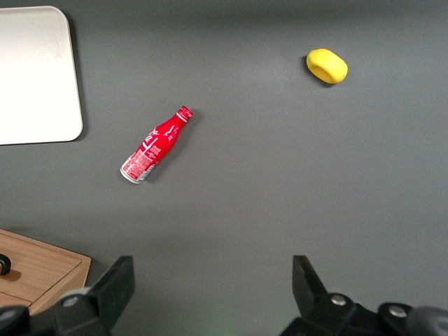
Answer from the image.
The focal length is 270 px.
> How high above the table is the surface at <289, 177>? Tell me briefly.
It's 0.000 m up.
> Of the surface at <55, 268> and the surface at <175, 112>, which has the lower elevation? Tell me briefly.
The surface at <175, 112> is lower.
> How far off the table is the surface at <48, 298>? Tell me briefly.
It's 0.138 m up.
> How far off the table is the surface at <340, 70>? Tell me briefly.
Its height is 0.042 m.
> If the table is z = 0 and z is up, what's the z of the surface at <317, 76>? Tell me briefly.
Its height is 0.020 m.
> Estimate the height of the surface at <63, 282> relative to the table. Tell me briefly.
Its height is 0.097 m.
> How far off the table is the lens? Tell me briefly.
It's 0.582 m up.
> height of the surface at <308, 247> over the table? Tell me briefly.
Its height is 0.000 m.
